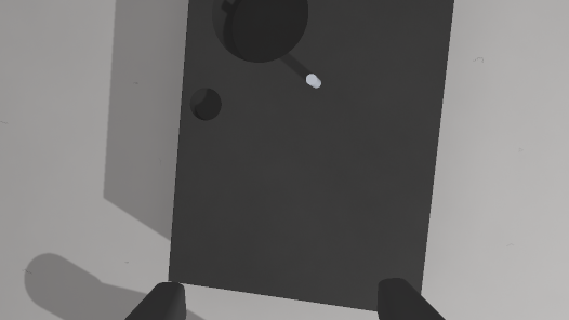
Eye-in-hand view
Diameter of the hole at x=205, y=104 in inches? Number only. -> 0.7
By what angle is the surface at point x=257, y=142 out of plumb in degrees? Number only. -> 90
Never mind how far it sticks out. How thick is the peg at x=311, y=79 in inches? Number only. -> 0.2
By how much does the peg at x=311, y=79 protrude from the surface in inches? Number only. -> 1.1
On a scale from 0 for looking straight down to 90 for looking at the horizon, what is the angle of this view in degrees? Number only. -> 9
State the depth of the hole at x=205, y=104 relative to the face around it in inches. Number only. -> 0.4
